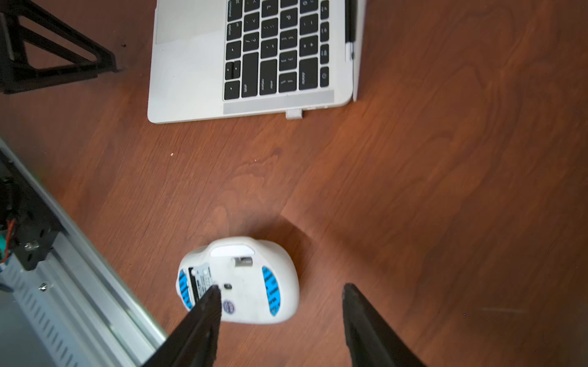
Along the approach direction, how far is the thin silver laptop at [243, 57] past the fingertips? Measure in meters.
0.170 m
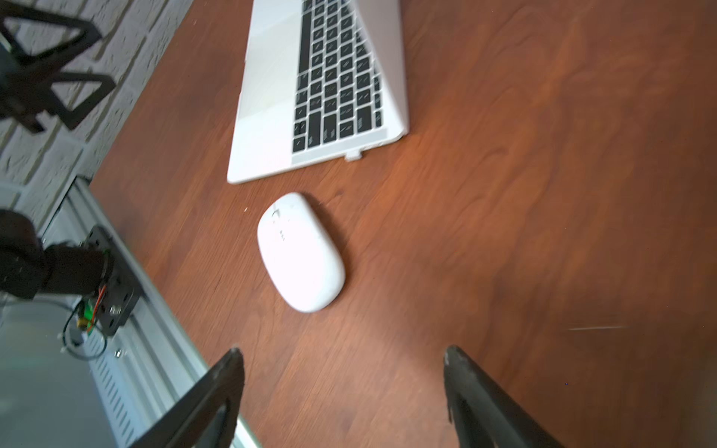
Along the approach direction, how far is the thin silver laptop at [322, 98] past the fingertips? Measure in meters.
0.244 m
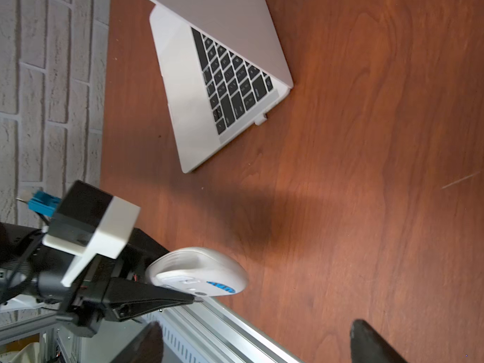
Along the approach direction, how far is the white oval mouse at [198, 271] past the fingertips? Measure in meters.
0.108 m
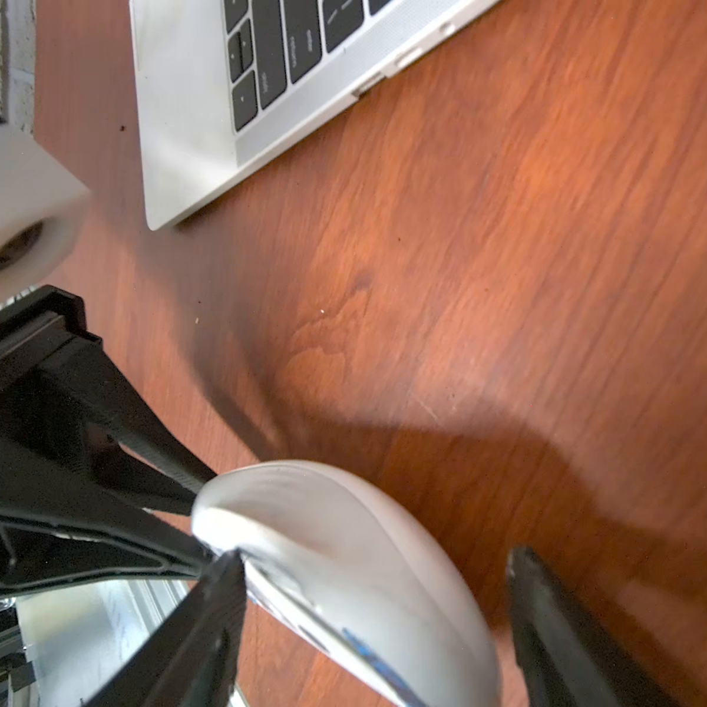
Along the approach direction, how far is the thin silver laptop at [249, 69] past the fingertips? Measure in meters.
0.124 m
